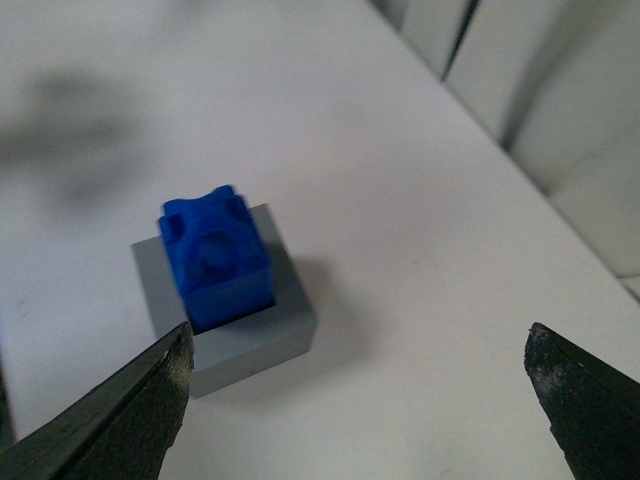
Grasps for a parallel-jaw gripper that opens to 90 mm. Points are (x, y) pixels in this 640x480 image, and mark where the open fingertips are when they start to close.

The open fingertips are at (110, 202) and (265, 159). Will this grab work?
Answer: No

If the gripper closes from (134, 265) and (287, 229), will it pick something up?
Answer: Yes

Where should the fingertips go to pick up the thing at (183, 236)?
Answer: [[140, 245], [293, 246]]

